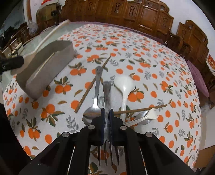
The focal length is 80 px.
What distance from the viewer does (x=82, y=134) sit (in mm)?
67

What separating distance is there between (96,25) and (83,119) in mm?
660

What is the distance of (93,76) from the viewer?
21.3cm

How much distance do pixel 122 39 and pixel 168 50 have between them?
0.357 meters

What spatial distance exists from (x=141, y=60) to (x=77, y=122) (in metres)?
0.284

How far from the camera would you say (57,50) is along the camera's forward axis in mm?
268

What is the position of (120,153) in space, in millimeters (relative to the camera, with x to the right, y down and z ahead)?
(26, 117, 123)

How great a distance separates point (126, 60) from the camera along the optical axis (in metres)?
0.261

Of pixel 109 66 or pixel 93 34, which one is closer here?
pixel 109 66

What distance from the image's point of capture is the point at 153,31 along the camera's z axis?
30.41 inches

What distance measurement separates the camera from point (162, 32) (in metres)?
0.712

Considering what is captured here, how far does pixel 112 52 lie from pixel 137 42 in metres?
0.194

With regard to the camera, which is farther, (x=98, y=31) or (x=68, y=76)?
(x=98, y=31)

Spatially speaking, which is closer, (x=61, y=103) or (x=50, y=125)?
(x=50, y=125)

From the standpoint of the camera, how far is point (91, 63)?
24.0 centimetres

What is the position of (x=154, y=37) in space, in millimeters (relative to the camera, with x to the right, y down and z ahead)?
(639, -722, 801)

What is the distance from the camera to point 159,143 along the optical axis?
0.051 meters
